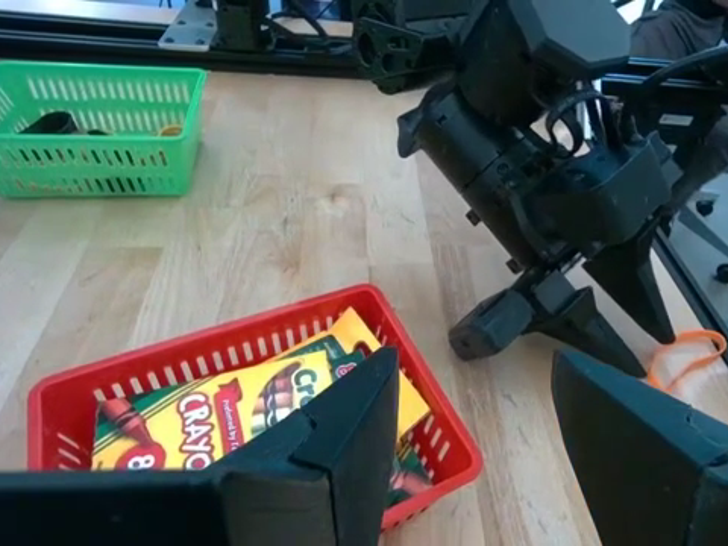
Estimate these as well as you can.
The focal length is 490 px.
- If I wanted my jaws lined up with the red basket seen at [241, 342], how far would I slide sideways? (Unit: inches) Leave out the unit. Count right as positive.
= -4.0
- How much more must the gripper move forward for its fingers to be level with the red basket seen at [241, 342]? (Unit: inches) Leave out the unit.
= 4.4
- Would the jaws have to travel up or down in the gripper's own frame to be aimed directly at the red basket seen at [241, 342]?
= down
